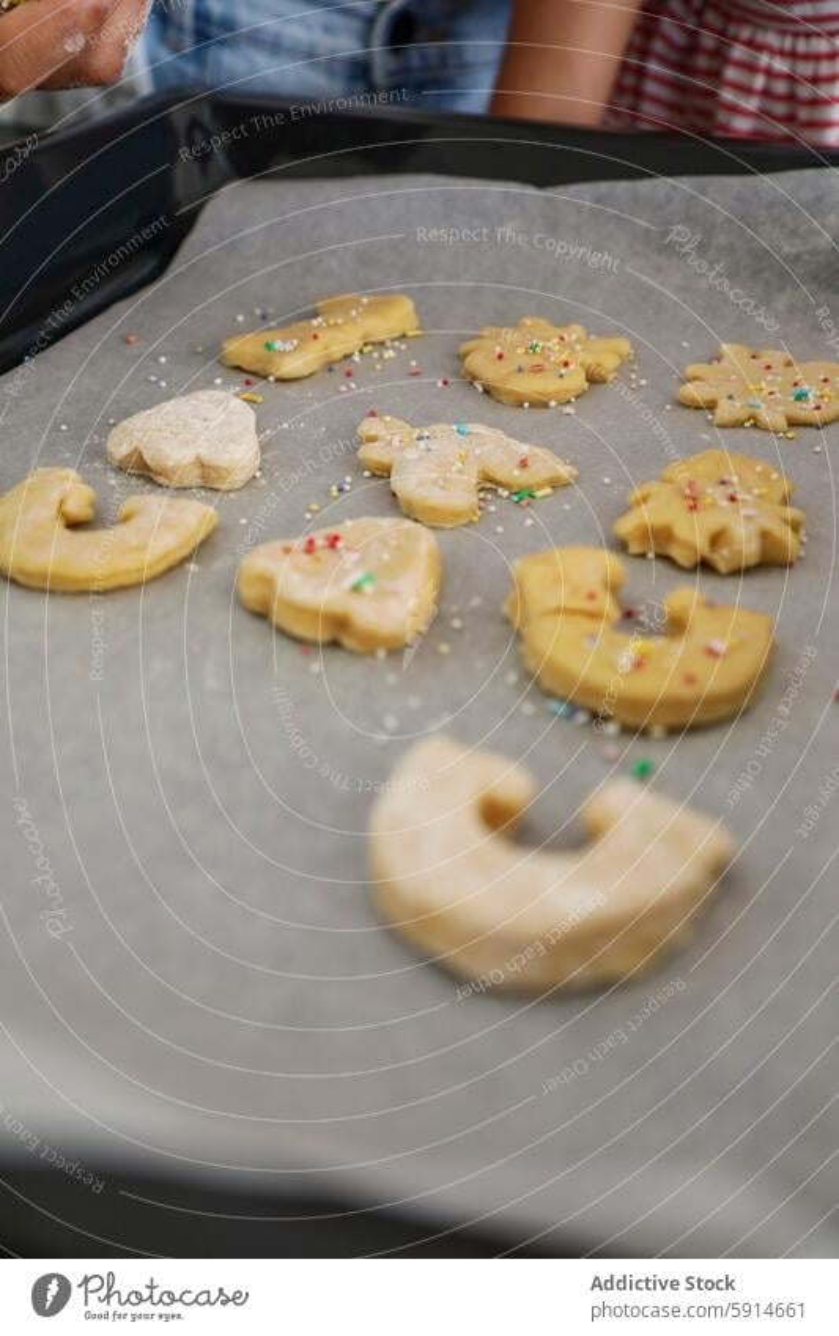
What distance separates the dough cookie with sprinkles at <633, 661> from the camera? approx. 0.42 metres
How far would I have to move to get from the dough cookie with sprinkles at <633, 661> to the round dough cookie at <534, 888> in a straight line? approx. 0.07 metres
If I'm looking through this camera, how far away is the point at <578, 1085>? approx. 0.35 metres
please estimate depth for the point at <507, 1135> approx. 0.35 metres
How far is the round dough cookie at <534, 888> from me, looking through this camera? approx. 0.37 metres
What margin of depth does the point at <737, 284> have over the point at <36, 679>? approx. 0.15 metres
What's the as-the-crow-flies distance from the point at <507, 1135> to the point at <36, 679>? approx. 0.15 metres
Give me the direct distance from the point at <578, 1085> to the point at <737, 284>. approx. 0.29 metres
